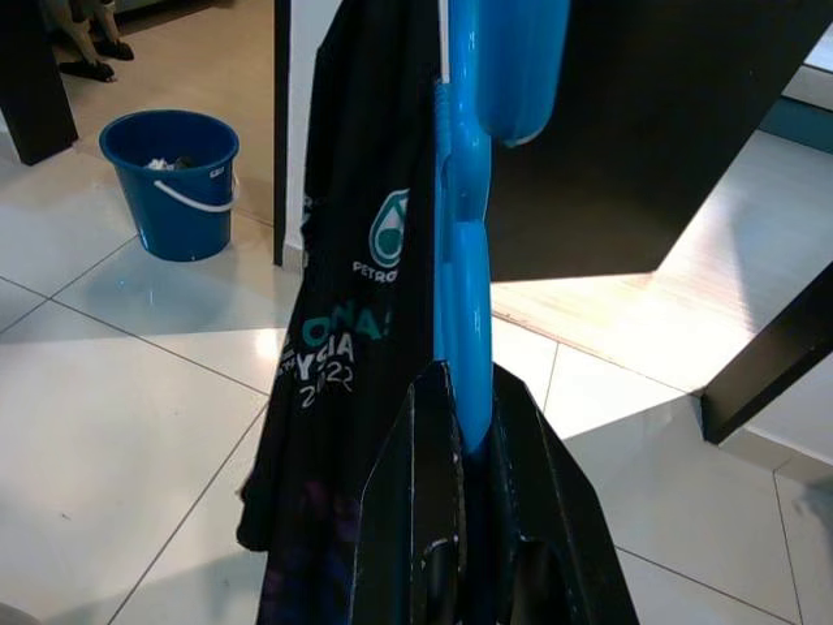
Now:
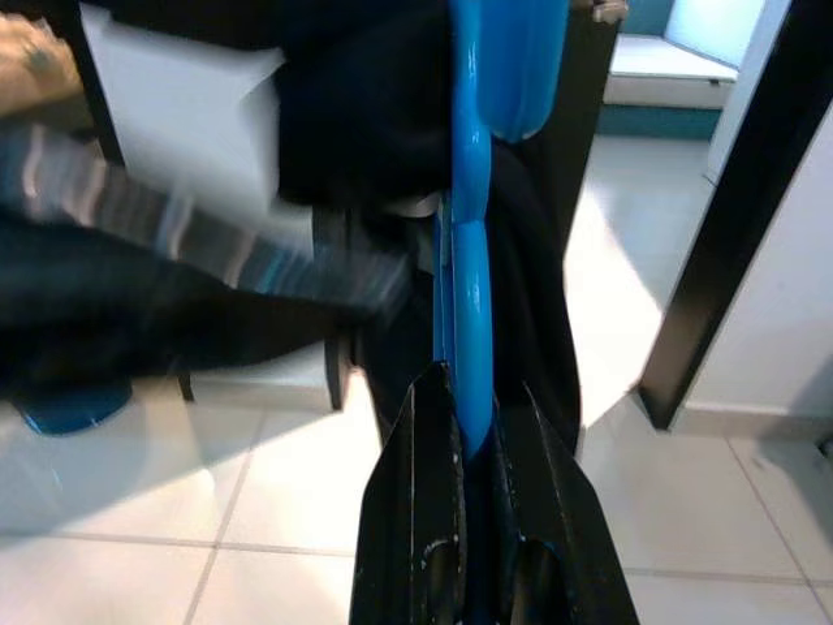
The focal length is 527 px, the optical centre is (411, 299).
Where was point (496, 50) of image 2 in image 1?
on the gripper
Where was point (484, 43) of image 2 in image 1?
on the gripper
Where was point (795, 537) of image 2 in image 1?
[808, 585]
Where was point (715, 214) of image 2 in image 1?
out of view
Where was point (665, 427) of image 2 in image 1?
[717, 441]
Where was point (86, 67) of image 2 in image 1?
out of view
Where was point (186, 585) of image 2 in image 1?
[239, 420]
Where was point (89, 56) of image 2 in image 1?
out of view
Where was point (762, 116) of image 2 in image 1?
out of view
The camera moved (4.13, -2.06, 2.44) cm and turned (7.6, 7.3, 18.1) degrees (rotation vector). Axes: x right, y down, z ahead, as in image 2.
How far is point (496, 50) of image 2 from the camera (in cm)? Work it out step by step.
In image 1: it moves with the camera, so can't triangulate
Depth by eye ≈ 8.3 cm
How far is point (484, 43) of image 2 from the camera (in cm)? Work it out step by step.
In image 1: it moves with the camera, so can't triangulate
Depth by eye ≈ 8.2 cm
